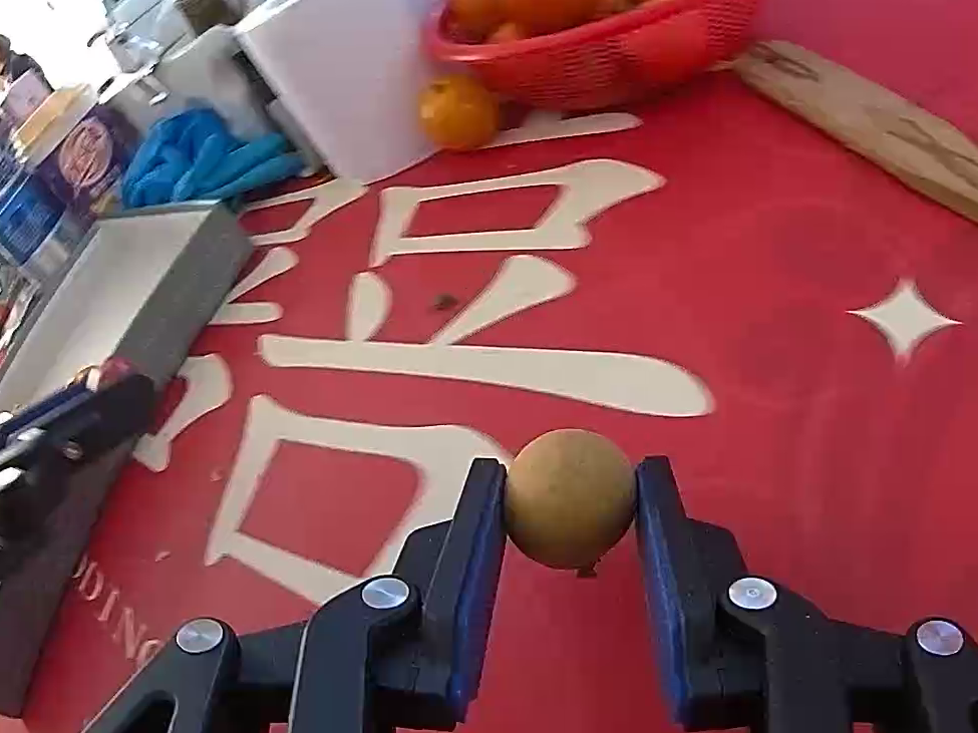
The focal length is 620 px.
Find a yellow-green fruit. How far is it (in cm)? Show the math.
Pixel: (573, 492)
Opposite edges: (569, 429), (569, 568)
Size in pixels = 568 - 429 = 139 px
Actual size ≈ 2.6 cm
Distance = focal length * actual size / size in pixels = 620 * 2.6 / 139 = 11.6 cm
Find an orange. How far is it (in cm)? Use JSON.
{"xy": [455, 108], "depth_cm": 24.7}
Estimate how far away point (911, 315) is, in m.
0.144
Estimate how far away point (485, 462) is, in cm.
11.5
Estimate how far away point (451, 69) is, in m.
0.262
